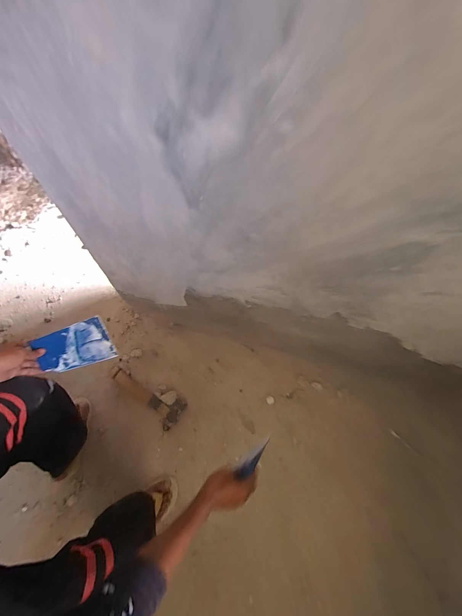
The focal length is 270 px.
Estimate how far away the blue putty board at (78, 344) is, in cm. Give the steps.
Opposite edges: (37, 361), (109, 336)
Real size ≈ 17.2 cm
Size in pixels = sqrt((109 - 37)^2 + (361 - 336)^2) = 76 px
Depth = focal length * real size / size in pixels = 270 * 17.2 / 76 = 61.1 cm
